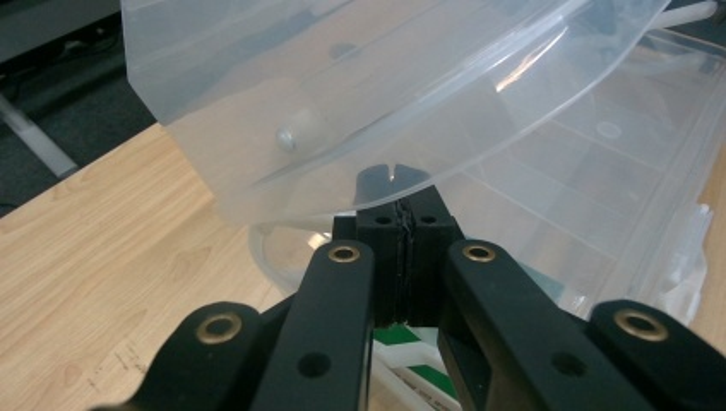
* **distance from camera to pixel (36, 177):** 122.3 cm
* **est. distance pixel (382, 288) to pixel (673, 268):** 18.6 cm
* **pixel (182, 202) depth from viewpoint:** 34.2 cm
